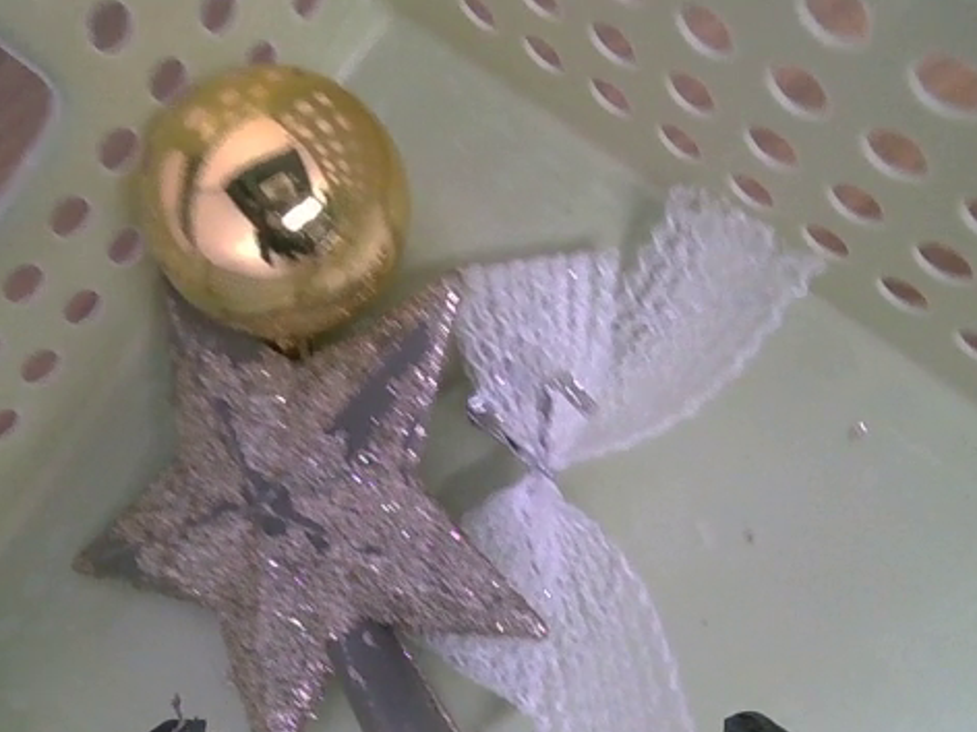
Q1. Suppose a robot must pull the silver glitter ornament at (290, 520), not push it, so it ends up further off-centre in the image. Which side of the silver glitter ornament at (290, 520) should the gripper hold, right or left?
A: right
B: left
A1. B

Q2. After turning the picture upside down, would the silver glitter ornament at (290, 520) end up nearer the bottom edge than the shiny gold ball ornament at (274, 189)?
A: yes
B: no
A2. B

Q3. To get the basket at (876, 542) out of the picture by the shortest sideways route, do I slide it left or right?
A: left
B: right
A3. B

